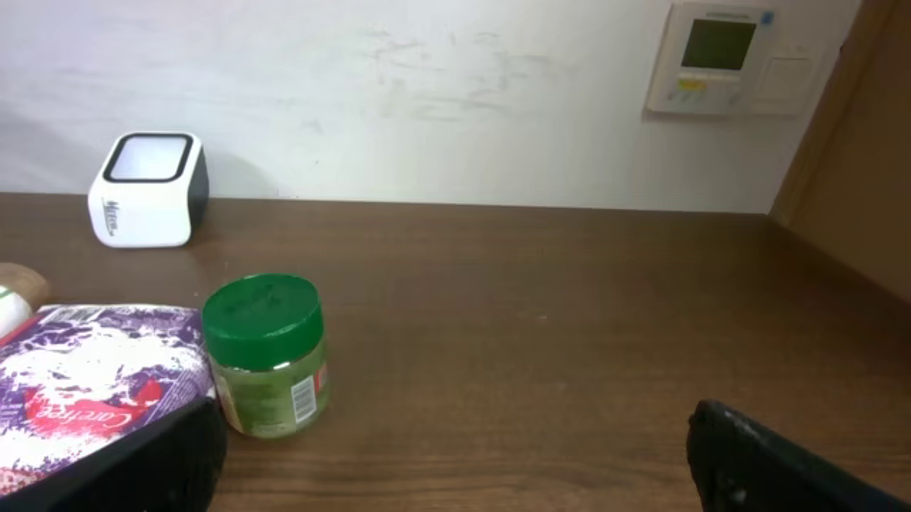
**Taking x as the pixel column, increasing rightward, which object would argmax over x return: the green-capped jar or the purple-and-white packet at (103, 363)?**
The green-capped jar

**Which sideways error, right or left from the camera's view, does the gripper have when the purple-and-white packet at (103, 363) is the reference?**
Right

